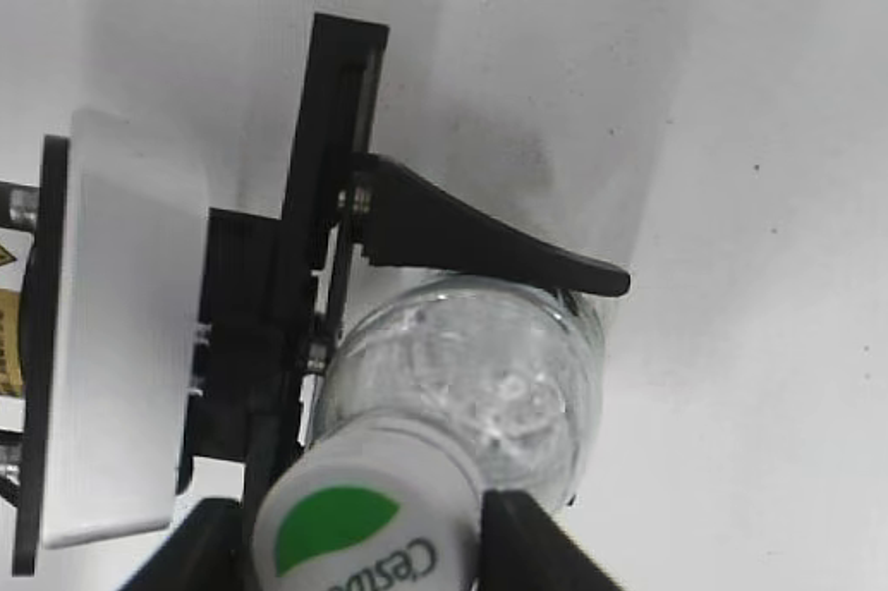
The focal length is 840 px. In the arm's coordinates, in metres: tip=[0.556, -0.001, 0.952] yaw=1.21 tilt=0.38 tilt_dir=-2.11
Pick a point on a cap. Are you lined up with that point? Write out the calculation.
Cap: pixel (366, 547)
Where the gripper would land: (366, 549)
Offset right in the image ≈ 0.000 m
Offset up in the image ≈ 0.001 m
Image right, in the arm's axes = (cos(yaw), sin(yaw)) = (cos(1.21), sin(1.21)) = (0.353, 0.936)
Image up, in the arm's axes = (-sin(yaw), cos(yaw)) = (-0.936, 0.353)
Move = offset right · image right + offset up · image up = 0.000 · (0.353, 0.936) + 0.001 · (-0.936, 0.353) = (-0.001, 0.000) m
New position = tip + move = (0.556, -0.001) + (-0.001, 0.000) = (0.555, -0.001) m
Length of the move = √((-0.001)² + 0.000²) = 0.001 m
Lined up (within 0.02 m)? 0.001 < 0.02, so yes
